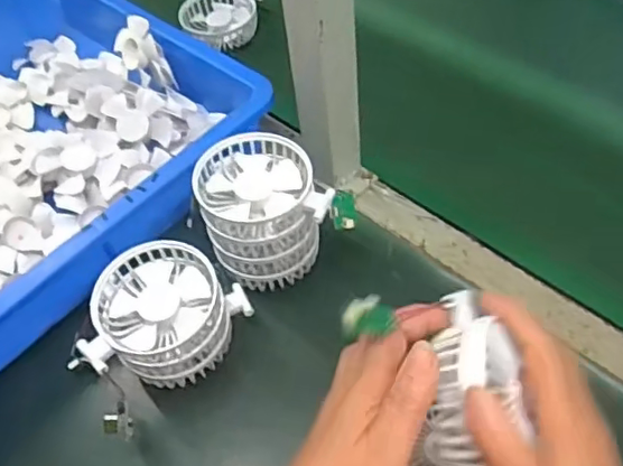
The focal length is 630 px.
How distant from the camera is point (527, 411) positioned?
0.327 meters

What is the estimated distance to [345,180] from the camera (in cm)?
57.5

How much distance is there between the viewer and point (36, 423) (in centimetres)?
47.4

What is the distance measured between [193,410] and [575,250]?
0.470 metres

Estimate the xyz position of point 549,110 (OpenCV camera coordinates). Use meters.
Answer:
(0.261, -0.134, 0.685)

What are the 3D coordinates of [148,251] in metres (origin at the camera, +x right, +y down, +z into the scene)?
(-0.122, 0.014, 0.469)

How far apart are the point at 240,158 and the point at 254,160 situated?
0.46 inches

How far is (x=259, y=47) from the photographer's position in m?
0.716

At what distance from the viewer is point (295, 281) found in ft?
1.726

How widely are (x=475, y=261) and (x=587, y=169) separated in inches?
9.98

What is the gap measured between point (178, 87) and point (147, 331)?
0.279m

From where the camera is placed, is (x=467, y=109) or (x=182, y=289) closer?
(x=182, y=289)

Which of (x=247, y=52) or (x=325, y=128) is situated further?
(x=247, y=52)

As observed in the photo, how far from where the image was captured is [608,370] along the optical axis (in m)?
0.459

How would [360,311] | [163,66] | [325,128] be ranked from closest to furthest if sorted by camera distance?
[360,311] → [325,128] → [163,66]

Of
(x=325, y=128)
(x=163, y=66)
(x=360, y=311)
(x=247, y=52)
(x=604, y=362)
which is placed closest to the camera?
(x=360, y=311)

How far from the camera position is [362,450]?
303mm

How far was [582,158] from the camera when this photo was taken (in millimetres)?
686

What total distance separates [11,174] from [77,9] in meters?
0.246

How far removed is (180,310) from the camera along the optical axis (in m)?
0.461

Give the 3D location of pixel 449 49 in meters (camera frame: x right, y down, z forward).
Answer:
(0.158, -0.209, 0.713)

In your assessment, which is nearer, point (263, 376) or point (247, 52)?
point (263, 376)

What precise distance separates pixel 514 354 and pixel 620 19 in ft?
1.883
